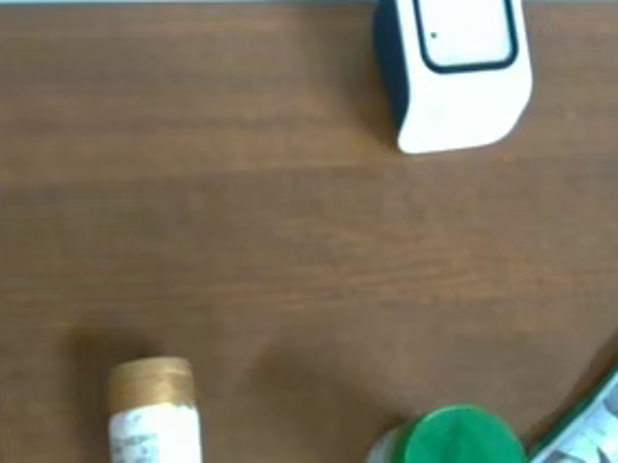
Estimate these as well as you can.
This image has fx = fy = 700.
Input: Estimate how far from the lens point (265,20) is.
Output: About 21.6 inches from the camera.
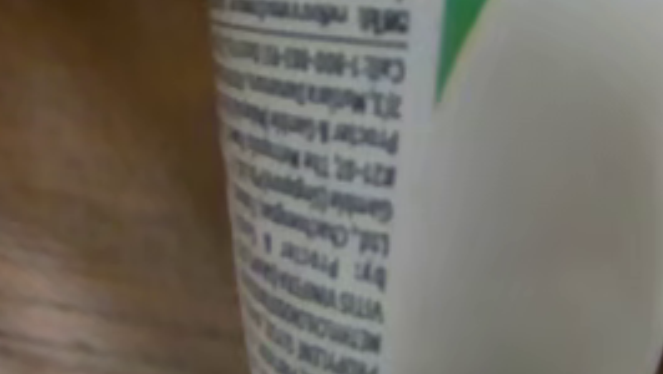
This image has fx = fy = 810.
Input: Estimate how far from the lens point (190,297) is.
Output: About 5.8 inches from the camera.
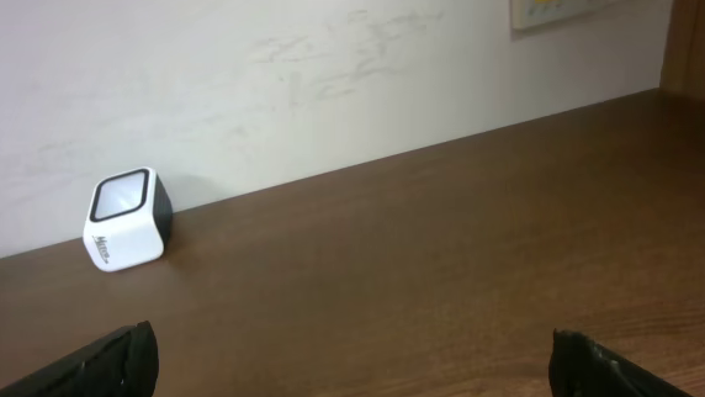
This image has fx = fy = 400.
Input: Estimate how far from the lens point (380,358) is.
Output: About 12.0 inches from the camera.
